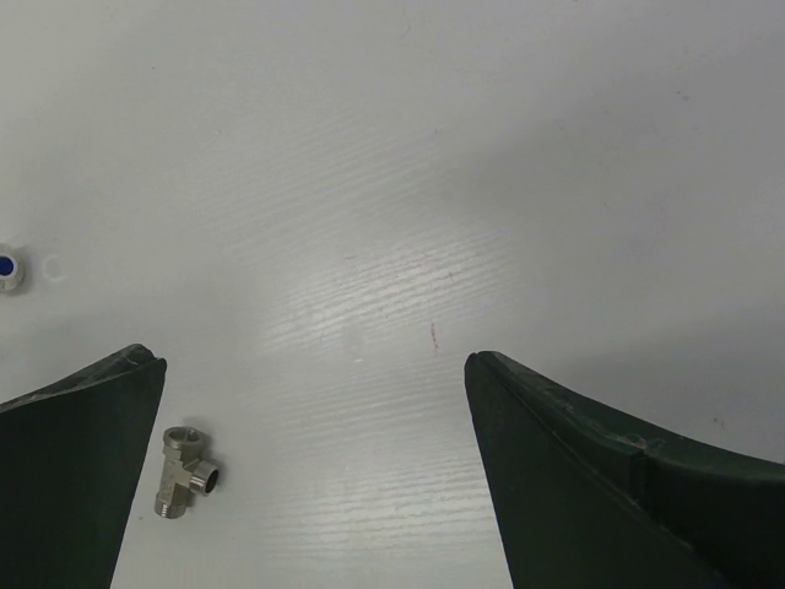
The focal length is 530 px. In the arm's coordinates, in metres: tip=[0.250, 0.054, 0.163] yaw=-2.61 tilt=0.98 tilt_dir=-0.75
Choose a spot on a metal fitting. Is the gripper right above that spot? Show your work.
Metal fitting: pixel (189, 473)
Spot straight below the gripper: (425, 338)
Error right in the image ≈ -0.143 m
Error up in the image ≈ -0.086 m
Image right, in the arm's axes = (cos(yaw), sin(yaw)) = (cos(-2.61), sin(-2.61)) = (-0.862, -0.507)
Image up, in the arm's axes = (-sin(yaw), cos(yaw)) = (0.507, -0.862)
Move = error right * image right + error up * image up = -0.143 * (-0.862, -0.507) + (-0.086) * (0.507, -0.862) = (0.080, 0.147) m
Goal = tip + move = (0.250, 0.054) + (0.080, 0.147) = (0.330, 0.201) m
Length of the move = sqrt(0.080^2 + 0.147^2) = 0.167 m
Lined up (within 0.02 m)? 0.167 >= 0.02, so no
